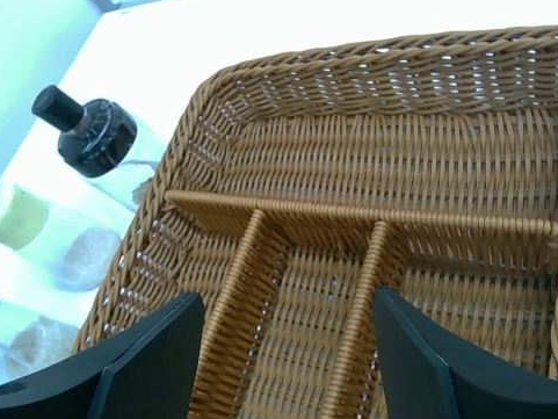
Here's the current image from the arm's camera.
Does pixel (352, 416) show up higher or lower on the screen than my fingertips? In the photo, pixel (352, 416) appears lower than the fingertips.
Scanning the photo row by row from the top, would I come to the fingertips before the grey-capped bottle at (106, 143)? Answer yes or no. No.
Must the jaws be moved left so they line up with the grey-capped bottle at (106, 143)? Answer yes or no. Yes.
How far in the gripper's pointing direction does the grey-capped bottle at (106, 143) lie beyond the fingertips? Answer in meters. Still 0.184 m.
